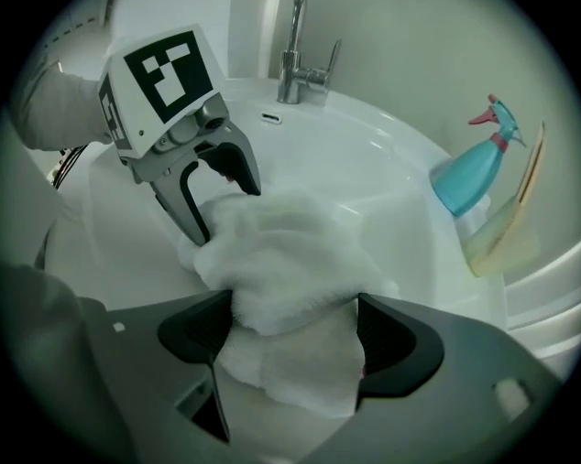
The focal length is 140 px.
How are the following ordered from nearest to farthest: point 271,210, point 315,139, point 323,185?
1. point 271,210
2. point 315,139
3. point 323,185

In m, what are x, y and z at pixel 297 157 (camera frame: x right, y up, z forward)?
(0.013, 0.142, 0.244)

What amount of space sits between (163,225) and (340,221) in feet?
1.027

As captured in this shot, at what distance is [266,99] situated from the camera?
22.6 cm

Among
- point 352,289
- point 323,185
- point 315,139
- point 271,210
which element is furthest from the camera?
point 323,185

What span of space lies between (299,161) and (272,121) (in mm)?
96

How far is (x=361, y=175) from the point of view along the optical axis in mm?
210

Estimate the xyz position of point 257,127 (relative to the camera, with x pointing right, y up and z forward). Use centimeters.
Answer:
(-7.0, 21.5, 23.7)

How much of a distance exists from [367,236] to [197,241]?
9.60 inches

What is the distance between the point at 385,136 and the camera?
0.199 meters

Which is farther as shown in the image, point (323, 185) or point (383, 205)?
point (323, 185)

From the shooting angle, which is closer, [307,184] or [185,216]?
[185,216]

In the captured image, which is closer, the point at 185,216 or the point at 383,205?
the point at 185,216

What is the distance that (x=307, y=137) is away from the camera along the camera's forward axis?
214 mm

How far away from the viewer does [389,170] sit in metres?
0.183

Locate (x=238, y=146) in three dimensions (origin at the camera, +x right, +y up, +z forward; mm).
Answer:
(-57, 93, 131)

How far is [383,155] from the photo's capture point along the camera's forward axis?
179mm

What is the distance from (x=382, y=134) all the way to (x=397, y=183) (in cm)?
10.8

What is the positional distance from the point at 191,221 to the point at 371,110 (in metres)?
0.346

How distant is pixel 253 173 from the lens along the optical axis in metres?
0.162

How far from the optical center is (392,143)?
7.71 inches

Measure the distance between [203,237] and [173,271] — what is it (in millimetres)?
104

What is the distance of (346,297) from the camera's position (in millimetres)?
99
